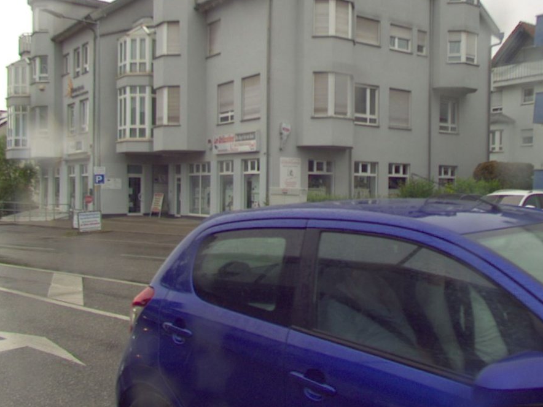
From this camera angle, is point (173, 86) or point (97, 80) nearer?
point (173, 86)

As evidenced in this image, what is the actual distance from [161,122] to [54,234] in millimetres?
6511

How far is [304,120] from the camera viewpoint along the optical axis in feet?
76.9

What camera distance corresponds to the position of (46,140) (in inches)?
1359

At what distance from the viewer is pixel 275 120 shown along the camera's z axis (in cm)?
2328

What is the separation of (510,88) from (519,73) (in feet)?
4.92

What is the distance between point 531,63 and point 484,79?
35.1 feet

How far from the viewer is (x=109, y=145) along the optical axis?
99.8 ft

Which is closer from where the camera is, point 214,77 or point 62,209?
point 214,77

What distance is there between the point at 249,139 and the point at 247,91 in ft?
6.81

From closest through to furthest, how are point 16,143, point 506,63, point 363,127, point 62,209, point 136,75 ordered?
1. point 363,127
2. point 136,75
3. point 62,209
4. point 16,143
5. point 506,63

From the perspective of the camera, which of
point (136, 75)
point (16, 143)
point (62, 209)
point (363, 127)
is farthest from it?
point (16, 143)

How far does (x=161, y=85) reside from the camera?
27.2 m

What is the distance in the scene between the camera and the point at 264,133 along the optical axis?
23.6 metres

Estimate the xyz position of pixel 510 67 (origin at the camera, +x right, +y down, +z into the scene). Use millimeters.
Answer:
(15986, -8868, 40232)

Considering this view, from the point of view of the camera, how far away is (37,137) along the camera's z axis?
3483cm

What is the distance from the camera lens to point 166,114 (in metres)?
27.2

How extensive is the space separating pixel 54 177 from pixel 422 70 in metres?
21.8

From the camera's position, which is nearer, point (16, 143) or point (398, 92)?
point (398, 92)

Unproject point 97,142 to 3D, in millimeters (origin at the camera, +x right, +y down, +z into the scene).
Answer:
(-8398, -2876, 30080)

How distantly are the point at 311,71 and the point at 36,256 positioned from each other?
40.2 feet

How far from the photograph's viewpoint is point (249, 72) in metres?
24.5

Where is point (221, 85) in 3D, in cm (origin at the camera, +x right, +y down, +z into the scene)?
(-212, -496, 2638)
